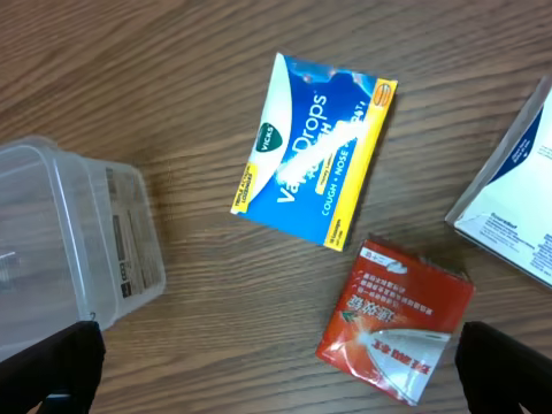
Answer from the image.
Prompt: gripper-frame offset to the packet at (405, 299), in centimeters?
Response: Go 8.0 cm right, 7.7 cm down and 11.4 cm forward.

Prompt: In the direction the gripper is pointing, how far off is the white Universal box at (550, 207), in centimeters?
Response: Close to 11.2 cm.

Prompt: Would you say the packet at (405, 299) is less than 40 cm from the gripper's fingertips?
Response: yes

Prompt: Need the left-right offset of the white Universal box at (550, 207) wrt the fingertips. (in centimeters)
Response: About 14.9 cm right, I think.

